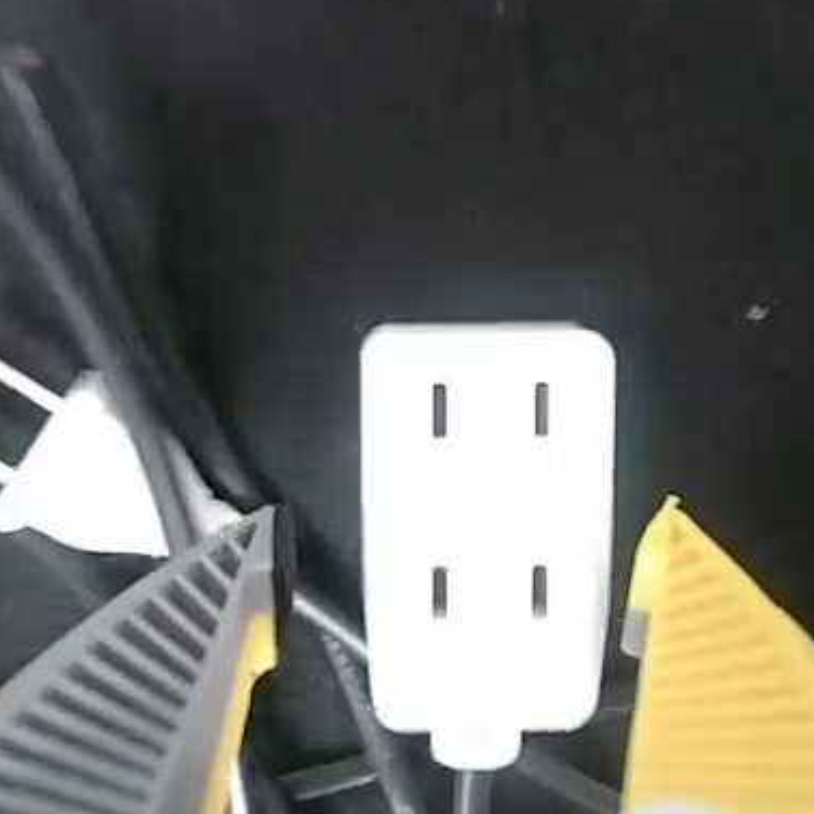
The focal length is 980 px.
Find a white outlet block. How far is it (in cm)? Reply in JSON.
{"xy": [484, 594], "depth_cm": 10.8}
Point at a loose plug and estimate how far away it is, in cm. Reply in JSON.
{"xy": [78, 486], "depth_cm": 12.5}
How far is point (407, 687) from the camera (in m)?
0.110
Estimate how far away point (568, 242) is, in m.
0.125
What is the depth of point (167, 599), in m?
0.107
